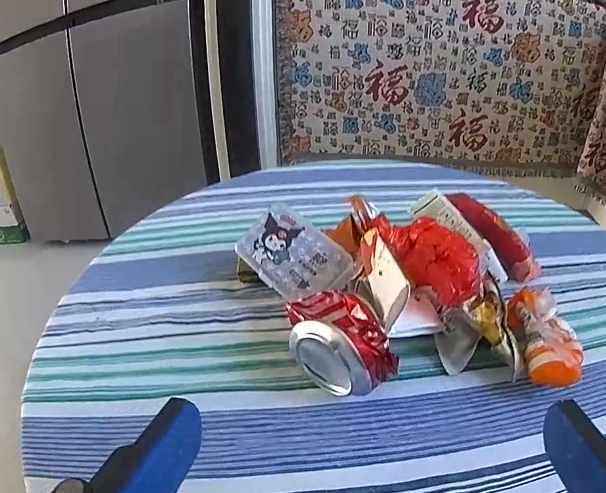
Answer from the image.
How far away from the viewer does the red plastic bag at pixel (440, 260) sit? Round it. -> 11 in.
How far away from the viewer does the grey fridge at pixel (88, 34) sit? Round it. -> 40 in.
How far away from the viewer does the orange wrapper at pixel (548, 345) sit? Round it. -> 10 in.
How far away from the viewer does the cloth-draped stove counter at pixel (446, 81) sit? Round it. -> 41 in.
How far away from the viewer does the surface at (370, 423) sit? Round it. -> 10 in.
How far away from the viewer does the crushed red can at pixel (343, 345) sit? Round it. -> 10 in.
